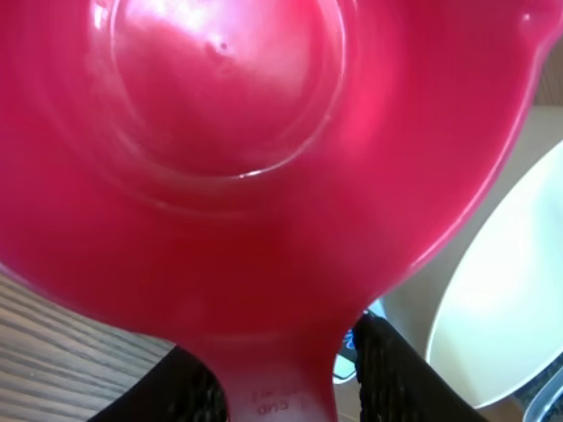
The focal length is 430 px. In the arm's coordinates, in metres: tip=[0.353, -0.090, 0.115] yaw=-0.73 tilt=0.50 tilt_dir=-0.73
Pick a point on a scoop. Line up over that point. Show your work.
Scoop: pixel (199, 125)
Going straight down, the gripper lands at: (166, 151)
Offset right in the image ≈ -0.008 m, ignoring height (the point only appears right of the landing spot because of the viewpoint)
Offset up in the image ≈ 0.040 m
Image right, in the arm's axes = (cos(yaw), sin(yaw)) = (cos(-0.73), sin(-0.73)) = (0.745, -0.667)
Image up, in the arm's axes = (-sin(yaw), cos(yaw)) = (0.667, 0.745)
Move = offset right × image right + offset up × image up = -0.008 × (0.745, -0.667) + 0.040 × (0.667, 0.745) = (0.021, 0.035) m
New position = tip + move = (0.353, -0.090) + (0.021, 0.035) = (0.374, -0.055) m
Length of the move = √(0.021² + 0.035²) = 0.041 m
Already lined up (within 0.02 m)? 0.041 ≥ 0.02, so no
